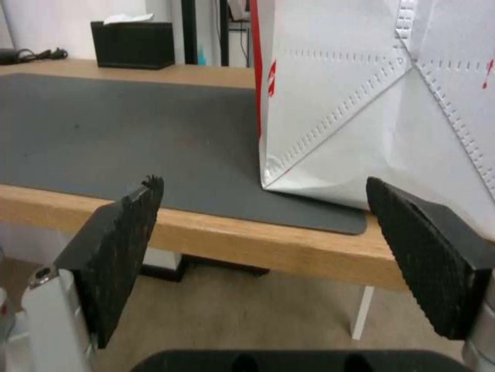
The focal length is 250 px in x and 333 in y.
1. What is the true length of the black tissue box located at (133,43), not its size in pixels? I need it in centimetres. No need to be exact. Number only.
23
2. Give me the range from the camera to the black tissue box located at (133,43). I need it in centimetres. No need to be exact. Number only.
73
